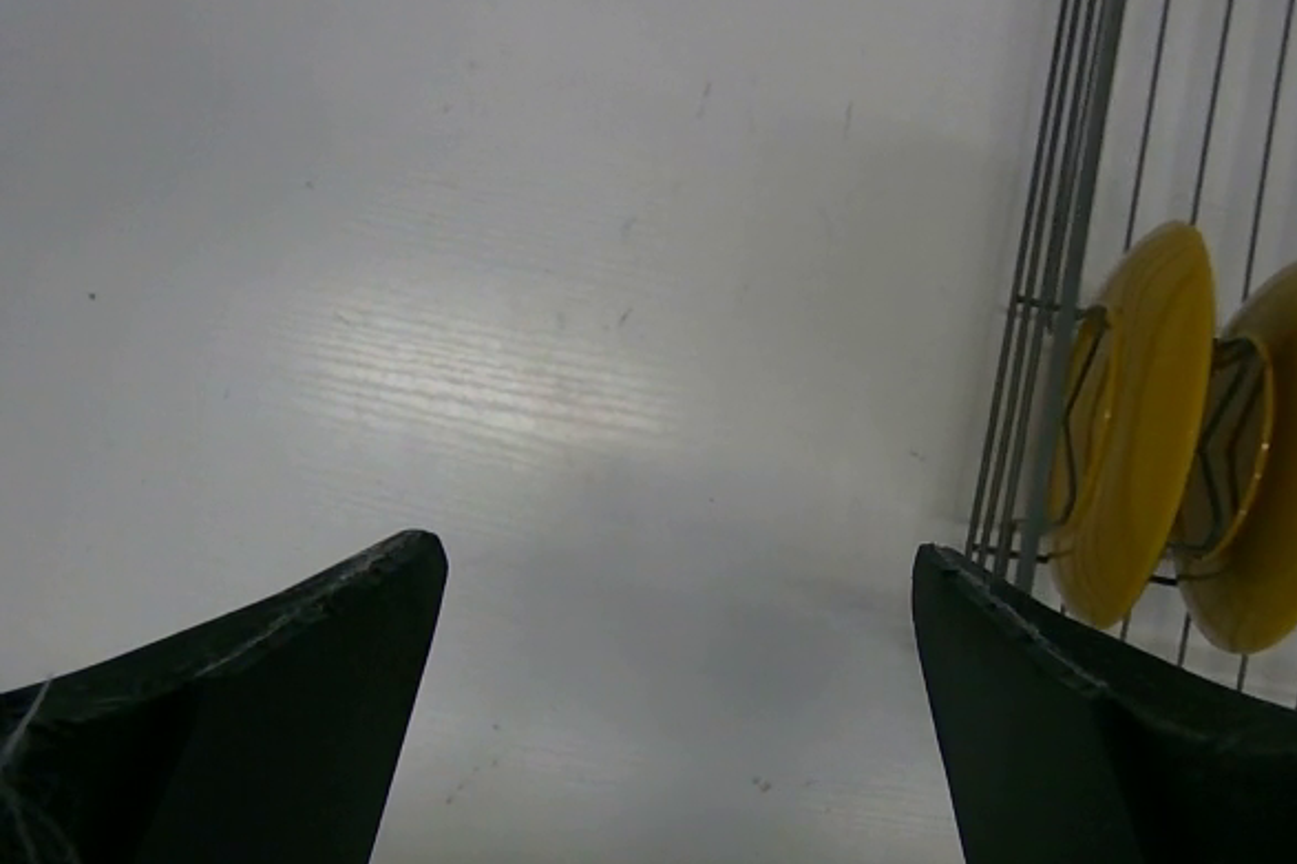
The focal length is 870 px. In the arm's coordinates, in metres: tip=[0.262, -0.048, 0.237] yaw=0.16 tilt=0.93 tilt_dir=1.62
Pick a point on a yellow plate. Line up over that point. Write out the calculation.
Yellow plate: at (1136, 407)
Going straight down, the gripper lands at: (619, 519)
Gap right in the image ≈ 0.154 m
Gap up in the image ≈ 0.039 m
Image right, in the arm's axes = (cos(yaw), sin(yaw)) = (cos(0.16), sin(0.16)) = (0.987, 0.159)
Image up, in the arm's axes = (-sin(yaw), cos(yaw)) = (-0.159, 0.987)
Move = gap right × image right + gap up × image up = 0.154 × (0.987, 0.159) + 0.039 × (-0.159, 0.987) = (0.146, 0.063) m
Goal = tip + move = (0.262, -0.048) + (0.146, 0.063) = (0.408, 0.015) m
Length of the move = √(0.146² + 0.063²) = 0.159 m
Already lined up (within 0.02 m)? 0.159 ≥ 0.02, so no
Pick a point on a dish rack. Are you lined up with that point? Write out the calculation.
Dish rack: at (1229, 78)
Going straight down, the gripper lands at: (619, 519)
Gap right in the image ≈ 0.283 m
Gap up in the image ≈ 0.208 m
Image right, in the arm's axes = (cos(yaw), sin(yaw)) = (cos(0.16), sin(0.16)) = (0.987, 0.159)
Image up, in the arm's axes = (-sin(yaw), cos(yaw)) = (-0.159, 0.987)
Move = gap right × image right + gap up × image up = 0.283 × (0.987, 0.159) + 0.208 × (-0.159, 0.987) = (0.246, 0.250) m
Goal = tip + move = (0.262, -0.048) + (0.246, 0.250) = (0.508, 0.202) m
Length of the move = √(0.246² + 0.250²) = 0.351 m
Lined up (within 0.02 m)? 0.351 ≥ 0.02, so no
